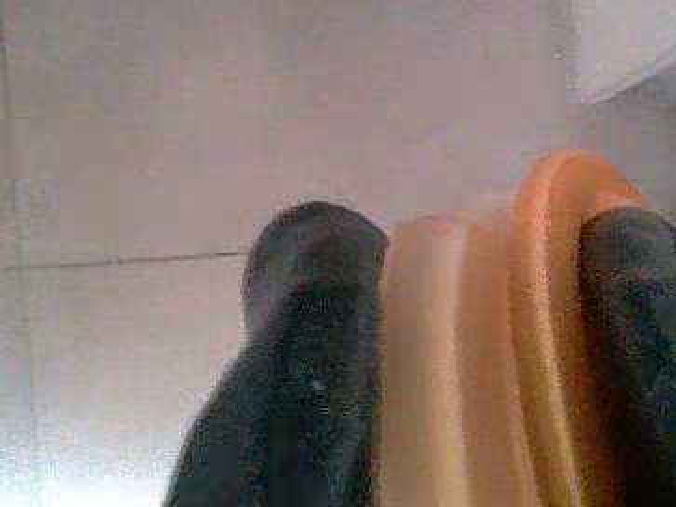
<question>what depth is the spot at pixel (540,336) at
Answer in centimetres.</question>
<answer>7.6 cm</answer>
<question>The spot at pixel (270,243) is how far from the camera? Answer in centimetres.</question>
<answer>10.4 cm</answer>
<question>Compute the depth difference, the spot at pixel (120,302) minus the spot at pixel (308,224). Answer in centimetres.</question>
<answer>57.3 cm</answer>
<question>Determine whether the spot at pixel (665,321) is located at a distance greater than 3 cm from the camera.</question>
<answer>Yes</answer>
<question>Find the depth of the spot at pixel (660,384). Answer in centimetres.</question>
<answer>6.4 cm</answer>
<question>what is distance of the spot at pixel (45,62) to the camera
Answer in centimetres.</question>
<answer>66.7 cm</answer>
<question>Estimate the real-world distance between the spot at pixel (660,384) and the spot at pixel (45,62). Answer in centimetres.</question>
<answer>68.8 cm</answer>
